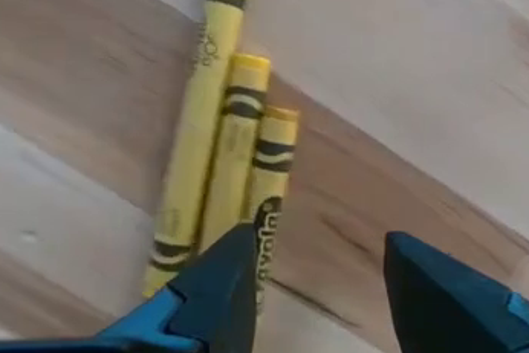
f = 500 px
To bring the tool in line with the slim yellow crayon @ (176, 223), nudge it left.
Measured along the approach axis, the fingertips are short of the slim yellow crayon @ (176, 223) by 0.2 inches.
